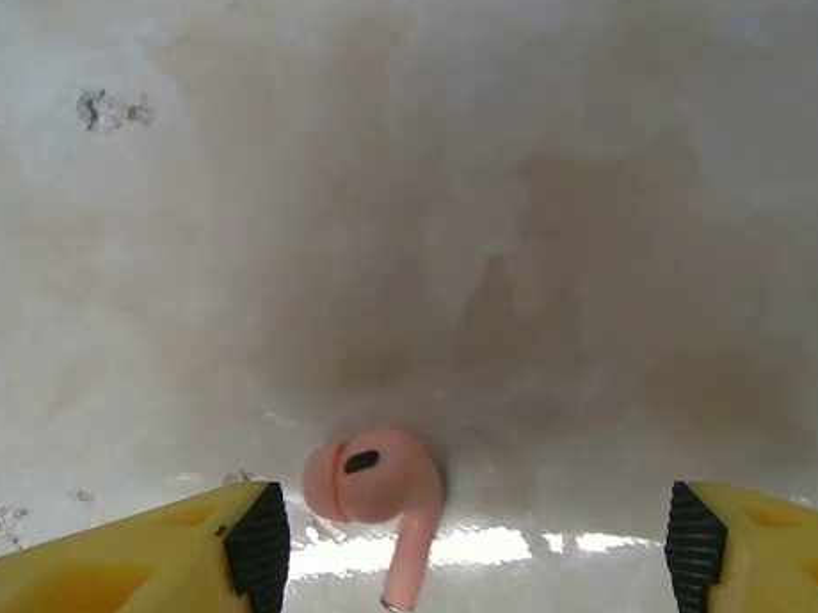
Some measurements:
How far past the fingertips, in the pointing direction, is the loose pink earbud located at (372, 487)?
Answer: 1.4 cm
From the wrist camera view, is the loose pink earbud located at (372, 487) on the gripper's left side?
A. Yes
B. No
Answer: A
